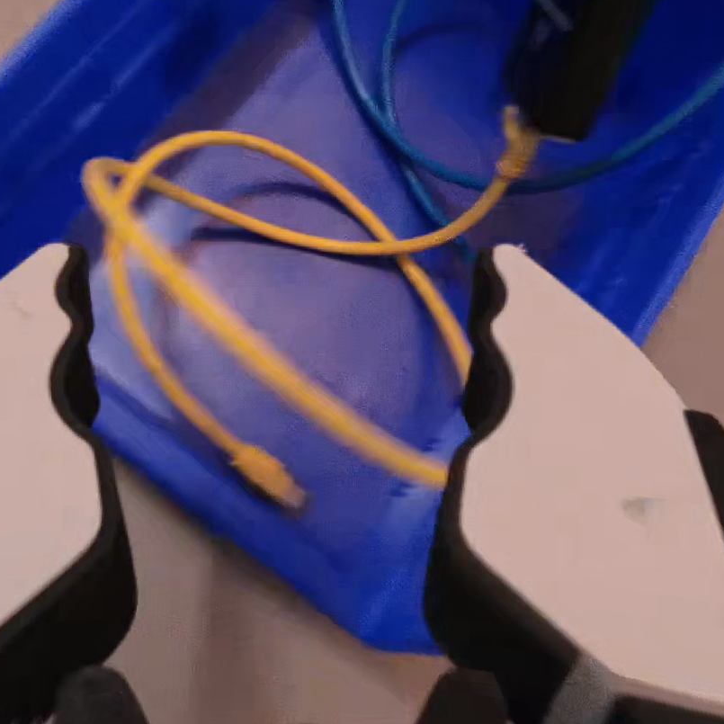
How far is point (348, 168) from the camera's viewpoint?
0.338m

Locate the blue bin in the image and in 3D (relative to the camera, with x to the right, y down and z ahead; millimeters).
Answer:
(165, 9), at (-78, -139, 261)

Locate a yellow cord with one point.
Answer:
(258, 364)

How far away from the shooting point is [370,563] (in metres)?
0.314

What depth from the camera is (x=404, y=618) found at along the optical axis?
0.242 metres

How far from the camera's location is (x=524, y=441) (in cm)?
8.8

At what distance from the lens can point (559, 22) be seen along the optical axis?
23.1 cm

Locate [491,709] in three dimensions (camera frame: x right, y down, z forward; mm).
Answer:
(10, 27, 63)

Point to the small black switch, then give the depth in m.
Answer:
[585,37], 0.227 m

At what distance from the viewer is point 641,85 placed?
1.170ft

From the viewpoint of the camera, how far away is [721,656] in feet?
0.229

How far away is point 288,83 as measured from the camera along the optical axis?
1.103 ft
